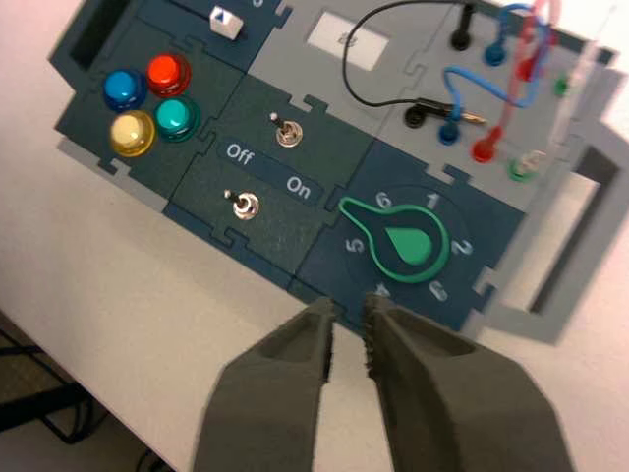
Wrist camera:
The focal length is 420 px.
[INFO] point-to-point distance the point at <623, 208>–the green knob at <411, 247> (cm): 12.2
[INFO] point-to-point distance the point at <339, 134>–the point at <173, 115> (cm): 11.1
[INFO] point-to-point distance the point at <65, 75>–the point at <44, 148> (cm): 12.8
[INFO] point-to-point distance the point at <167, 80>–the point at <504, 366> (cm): 27.6
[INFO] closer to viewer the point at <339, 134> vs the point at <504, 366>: point at <504, 366>
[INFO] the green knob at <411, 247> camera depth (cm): 22.5
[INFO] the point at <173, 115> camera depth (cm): 27.8
